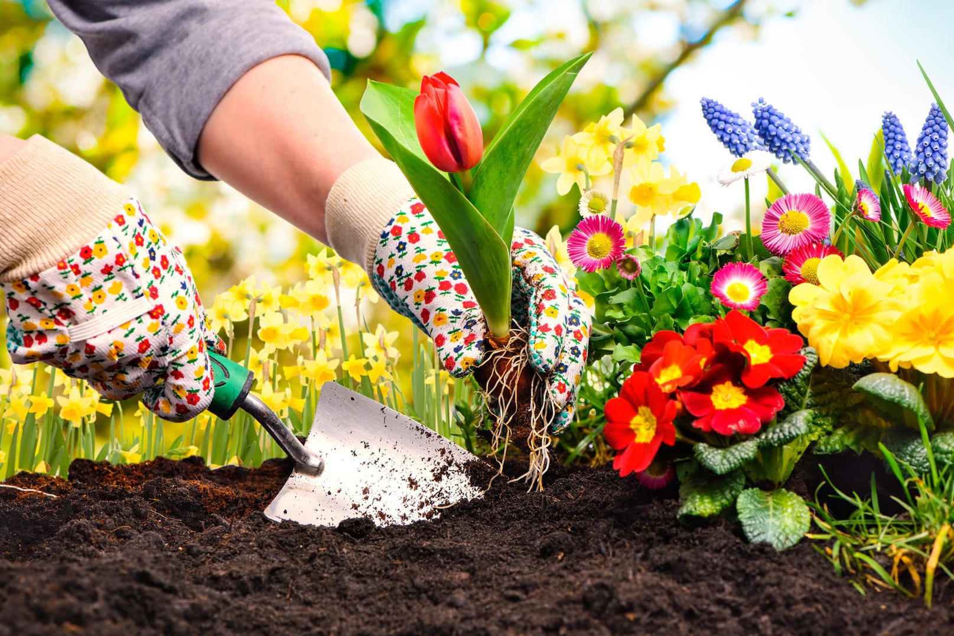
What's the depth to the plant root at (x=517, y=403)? I'd estimate 71.5 cm.
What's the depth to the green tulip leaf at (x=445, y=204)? I'd estimate 62.4 cm.
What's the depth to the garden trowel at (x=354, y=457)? I'd estimate 78.6 cm.
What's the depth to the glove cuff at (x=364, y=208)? I'd estimate 75.9 cm.
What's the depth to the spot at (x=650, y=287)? I'd estimate 72.2 cm.
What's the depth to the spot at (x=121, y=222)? I'd estimate 68.3 cm.
